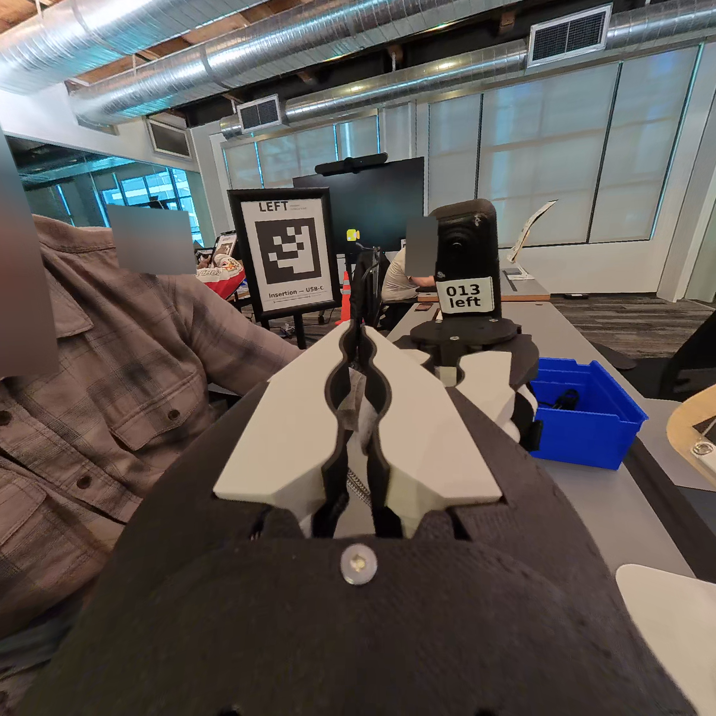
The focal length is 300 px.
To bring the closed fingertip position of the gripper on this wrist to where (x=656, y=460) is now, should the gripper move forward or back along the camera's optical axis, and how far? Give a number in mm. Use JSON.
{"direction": "forward", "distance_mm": 318}

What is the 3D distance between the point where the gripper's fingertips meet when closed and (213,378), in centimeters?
36.9

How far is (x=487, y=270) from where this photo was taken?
20.6cm

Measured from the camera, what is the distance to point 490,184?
4424 millimetres

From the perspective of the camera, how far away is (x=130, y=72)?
3308mm

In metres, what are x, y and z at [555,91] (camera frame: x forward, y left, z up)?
(3.848, -2.524, 3.413)

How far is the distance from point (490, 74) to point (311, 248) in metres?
4.313

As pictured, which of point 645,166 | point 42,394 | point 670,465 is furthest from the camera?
point 645,166

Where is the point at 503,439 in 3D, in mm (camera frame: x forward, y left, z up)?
(77, -37, -21)

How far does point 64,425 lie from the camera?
28.4 centimetres

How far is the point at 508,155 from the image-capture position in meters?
4.239

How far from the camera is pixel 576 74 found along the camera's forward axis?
12.250 ft

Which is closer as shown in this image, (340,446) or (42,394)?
(340,446)

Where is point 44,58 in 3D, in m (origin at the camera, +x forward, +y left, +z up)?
(2.772, 2.892, 2.761)

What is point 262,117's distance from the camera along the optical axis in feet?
13.917

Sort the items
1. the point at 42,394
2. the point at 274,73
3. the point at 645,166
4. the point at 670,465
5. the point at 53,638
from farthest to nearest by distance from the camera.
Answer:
the point at 645,166 → the point at 274,73 → the point at 670,465 → the point at 53,638 → the point at 42,394

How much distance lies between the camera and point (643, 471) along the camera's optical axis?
0.451m

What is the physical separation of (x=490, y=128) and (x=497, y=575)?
219.38 inches

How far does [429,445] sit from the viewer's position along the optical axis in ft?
0.246

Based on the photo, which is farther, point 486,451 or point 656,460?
point 656,460

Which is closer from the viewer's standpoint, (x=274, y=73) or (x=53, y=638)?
(x=53, y=638)

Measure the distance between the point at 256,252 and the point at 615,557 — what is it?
84.2 centimetres

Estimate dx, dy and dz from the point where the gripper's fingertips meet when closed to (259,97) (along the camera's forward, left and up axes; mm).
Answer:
(4335, 1468, 3882)

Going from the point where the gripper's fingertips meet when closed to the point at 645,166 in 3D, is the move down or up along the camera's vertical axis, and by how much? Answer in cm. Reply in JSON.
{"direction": "up", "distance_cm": 241.8}

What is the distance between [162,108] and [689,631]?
5.405 m

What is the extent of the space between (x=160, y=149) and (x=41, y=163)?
69.51 inches

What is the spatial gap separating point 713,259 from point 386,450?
18.784 ft
